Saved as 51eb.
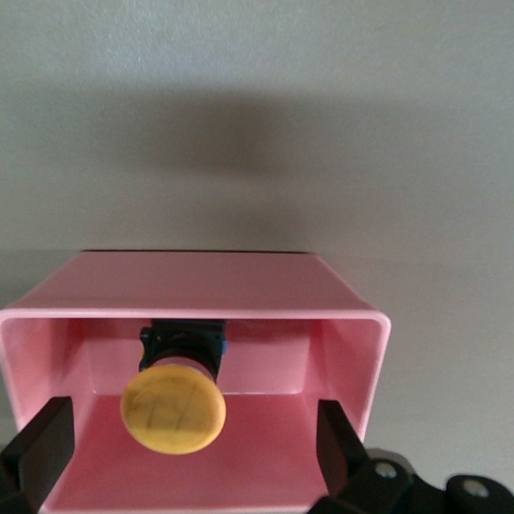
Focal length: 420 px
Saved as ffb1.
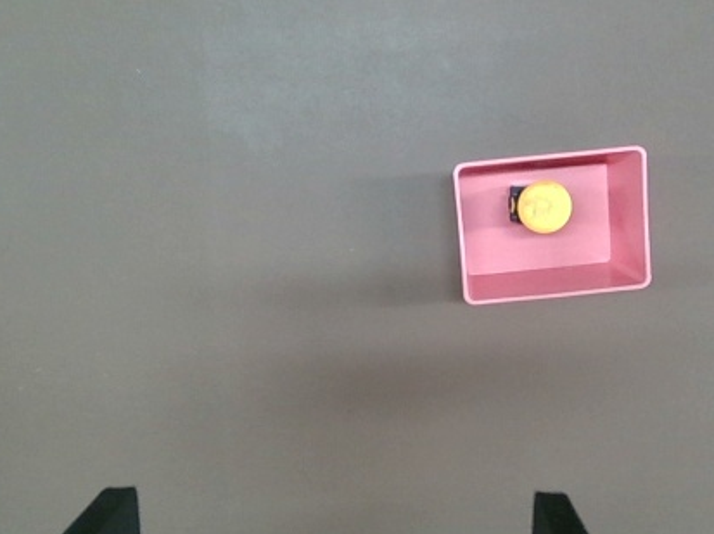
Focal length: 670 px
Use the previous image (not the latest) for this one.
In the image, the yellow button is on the left.
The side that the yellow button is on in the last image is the right.
